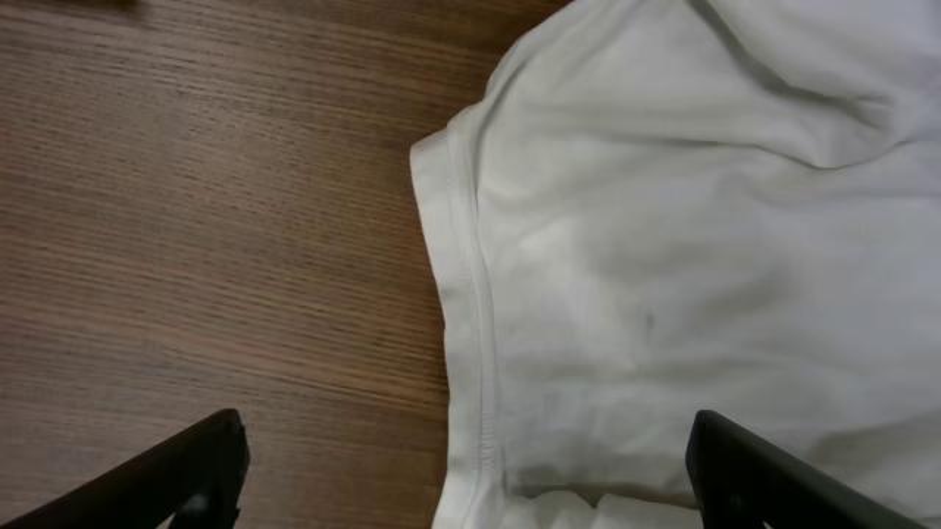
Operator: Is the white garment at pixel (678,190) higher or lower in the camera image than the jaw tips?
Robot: Higher
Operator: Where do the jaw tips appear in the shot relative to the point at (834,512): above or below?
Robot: Above
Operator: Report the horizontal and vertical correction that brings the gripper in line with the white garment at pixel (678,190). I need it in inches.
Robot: Right: 3.3 inches, up: 0.6 inches
